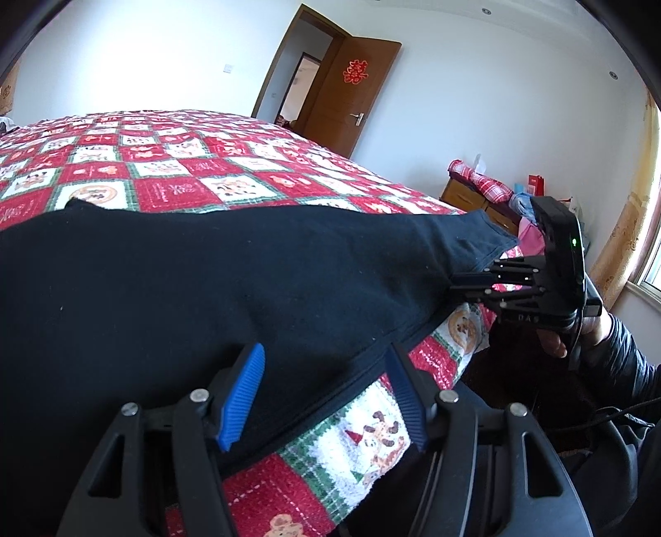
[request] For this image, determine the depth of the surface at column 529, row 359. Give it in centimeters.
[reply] roughly 26.4 cm
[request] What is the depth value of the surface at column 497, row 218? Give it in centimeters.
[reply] roughly 137.6 cm
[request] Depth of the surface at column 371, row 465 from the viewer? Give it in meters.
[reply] roughly 0.112 m
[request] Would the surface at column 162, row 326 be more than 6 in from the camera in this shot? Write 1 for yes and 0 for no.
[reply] 0
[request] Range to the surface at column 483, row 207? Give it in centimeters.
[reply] roughly 140.3 cm
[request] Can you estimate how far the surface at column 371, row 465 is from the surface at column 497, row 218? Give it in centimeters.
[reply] roughly 179.3 cm
